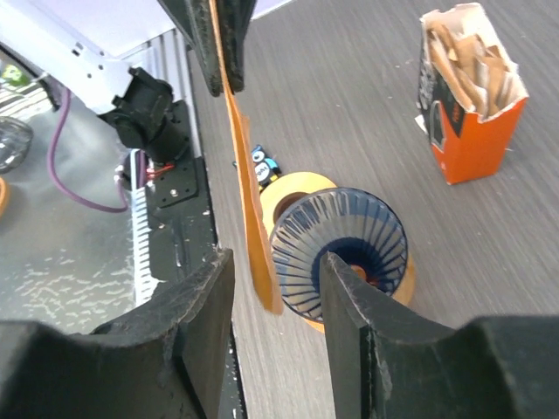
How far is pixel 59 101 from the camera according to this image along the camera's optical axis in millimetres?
789

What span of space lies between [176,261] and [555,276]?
44.6 centimetres

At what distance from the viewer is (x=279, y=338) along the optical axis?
436mm

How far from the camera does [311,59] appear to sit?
60.7cm

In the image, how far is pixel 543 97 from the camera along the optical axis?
452 millimetres

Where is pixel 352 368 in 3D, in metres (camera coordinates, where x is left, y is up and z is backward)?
(-0.015, -0.034, -0.079)

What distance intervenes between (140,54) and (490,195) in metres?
0.69

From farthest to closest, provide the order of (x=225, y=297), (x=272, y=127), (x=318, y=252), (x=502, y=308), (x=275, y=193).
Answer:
(x=272, y=127)
(x=275, y=193)
(x=502, y=308)
(x=318, y=252)
(x=225, y=297)

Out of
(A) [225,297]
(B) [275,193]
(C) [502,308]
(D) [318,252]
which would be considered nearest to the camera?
(A) [225,297]

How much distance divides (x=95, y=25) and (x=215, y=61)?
737 mm

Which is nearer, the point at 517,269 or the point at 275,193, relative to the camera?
the point at 517,269

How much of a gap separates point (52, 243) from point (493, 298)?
25.15 inches

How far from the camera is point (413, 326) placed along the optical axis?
0.07 metres

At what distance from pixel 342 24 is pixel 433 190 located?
336 mm

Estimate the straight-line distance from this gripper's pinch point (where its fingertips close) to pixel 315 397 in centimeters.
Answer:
30.8

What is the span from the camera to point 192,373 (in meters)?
0.08

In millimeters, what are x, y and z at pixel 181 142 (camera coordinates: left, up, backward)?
(153, 104, -589)

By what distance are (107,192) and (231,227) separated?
0.25 metres

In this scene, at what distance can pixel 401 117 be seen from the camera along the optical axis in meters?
0.51

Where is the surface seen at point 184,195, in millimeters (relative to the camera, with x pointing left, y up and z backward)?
(141, 21, -563)

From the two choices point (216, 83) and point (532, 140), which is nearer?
point (216, 83)

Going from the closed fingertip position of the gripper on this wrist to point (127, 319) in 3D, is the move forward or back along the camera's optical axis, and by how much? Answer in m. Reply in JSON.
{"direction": "back", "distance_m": 0.068}

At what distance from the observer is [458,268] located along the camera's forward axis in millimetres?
403

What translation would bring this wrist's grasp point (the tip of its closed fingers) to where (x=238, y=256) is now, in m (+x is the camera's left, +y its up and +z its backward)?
(0.053, -0.042, -0.350)

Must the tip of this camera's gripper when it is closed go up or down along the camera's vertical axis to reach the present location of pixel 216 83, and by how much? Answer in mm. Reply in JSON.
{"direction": "up", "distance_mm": 67}

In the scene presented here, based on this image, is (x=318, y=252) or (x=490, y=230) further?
(x=490, y=230)

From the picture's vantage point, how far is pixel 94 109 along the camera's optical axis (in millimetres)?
478
